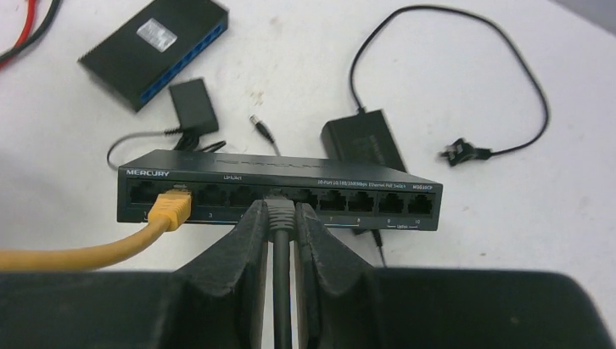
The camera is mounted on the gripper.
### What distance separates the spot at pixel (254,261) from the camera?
3.5 in.

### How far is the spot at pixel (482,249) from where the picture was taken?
14.4 in.

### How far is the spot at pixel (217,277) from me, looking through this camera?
2.9 in.

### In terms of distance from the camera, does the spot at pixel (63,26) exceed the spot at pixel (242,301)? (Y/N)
Y.

